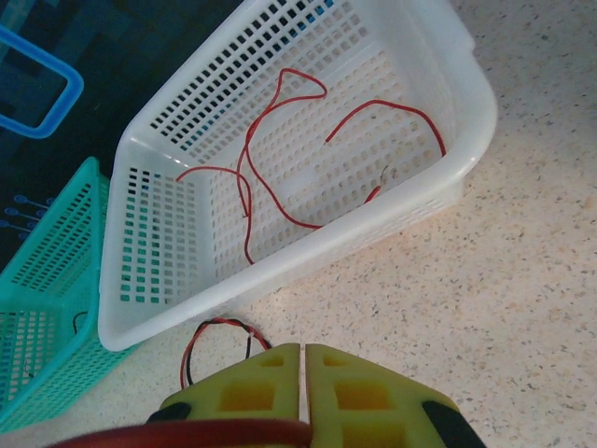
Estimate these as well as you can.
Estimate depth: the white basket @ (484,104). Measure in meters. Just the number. 0.160
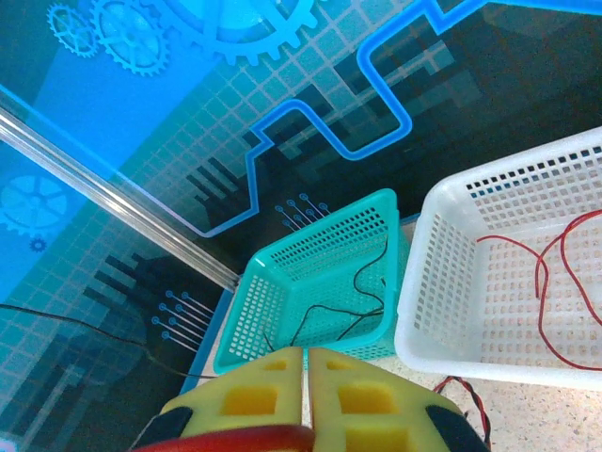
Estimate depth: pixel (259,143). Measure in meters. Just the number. 0.653
